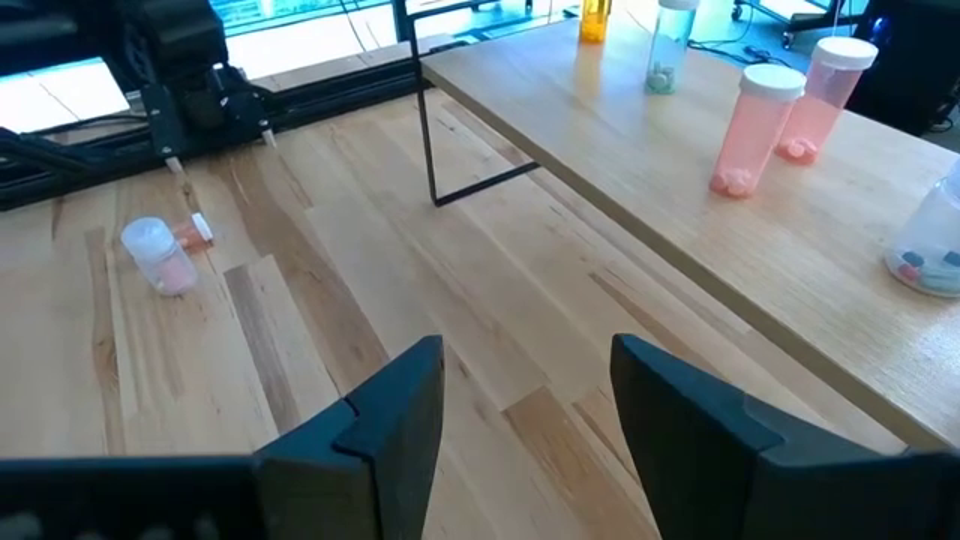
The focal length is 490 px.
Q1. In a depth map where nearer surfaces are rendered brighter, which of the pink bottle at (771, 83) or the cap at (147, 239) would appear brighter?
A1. the pink bottle

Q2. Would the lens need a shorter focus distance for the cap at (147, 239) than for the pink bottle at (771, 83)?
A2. no

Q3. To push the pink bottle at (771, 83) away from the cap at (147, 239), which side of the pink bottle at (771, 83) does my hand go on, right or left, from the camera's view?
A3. left

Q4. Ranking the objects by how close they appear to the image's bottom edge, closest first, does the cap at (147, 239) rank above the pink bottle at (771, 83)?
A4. yes

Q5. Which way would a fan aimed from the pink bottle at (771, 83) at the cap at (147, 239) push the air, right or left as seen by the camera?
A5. left

